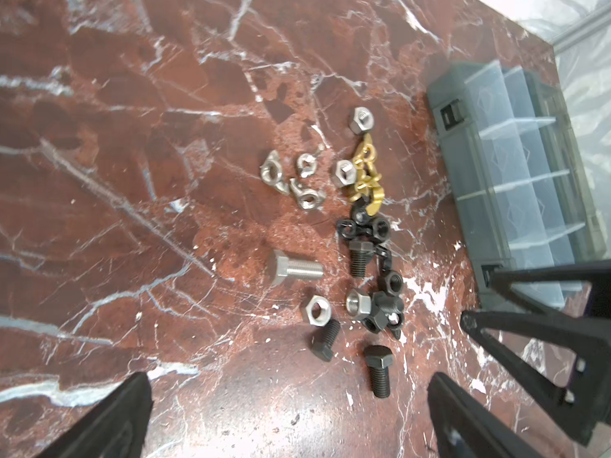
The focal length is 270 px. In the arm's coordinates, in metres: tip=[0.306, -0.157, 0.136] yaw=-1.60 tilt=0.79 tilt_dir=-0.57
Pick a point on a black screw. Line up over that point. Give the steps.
Black screw: at (324, 340)
Going straight down, the gripper lands at: (210, 336)
Offset right in the picture ≈ 0.094 m
Offset up in the picture ≈ -0.008 m
Picture right, in the arm's axes = (cos(yaw), sin(yaw)) = (cos(-1.60), sin(-1.60)) = (-0.029, -1.000)
Picture up, in the arm's axes = (-sin(yaw), cos(yaw)) = (1.000, -0.029)
Move = offset right × picture right + offset up × picture up = 0.094 × (-0.029, -1.000) + (-0.008) × (1.000, -0.029) = (-0.011, -0.094) m
Goal = tip + move = (0.306, -0.157) + (-0.011, -0.094) = (0.295, -0.251) m
Length of the move = √((-0.011)² + (-0.094)²) = 0.095 m
Lined up before the move (within 0.02 m)? 0.095 ≥ 0.02, so no
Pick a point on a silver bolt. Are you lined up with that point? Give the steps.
Silver bolt: at (284, 267)
Going straight down, the gripper lands at: (210, 336)
Offset right in the picture ≈ 0.050 m
Offset up in the picture ≈ 0.048 m
Picture right, in the arm's axes = (cos(yaw), sin(yaw)) = (cos(-1.60), sin(-1.60)) = (-0.029, -1.000)
Picture up, in the arm's axes = (-sin(yaw), cos(yaw)) = (1.000, -0.029)
Move = offset right × picture right + offset up × picture up = 0.050 × (-0.029, -1.000) + 0.048 × (1.000, -0.029) = (0.047, -0.051) m
Goal = tip + move = (0.306, -0.157) + (0.047, -0.051) = (0.353, -0.208) m
Length of the move = √(0.047² + (-0.051)²) = 0.069 m
Lined up (within 0.02 m)? 0.069 ≥ 0.02, so no
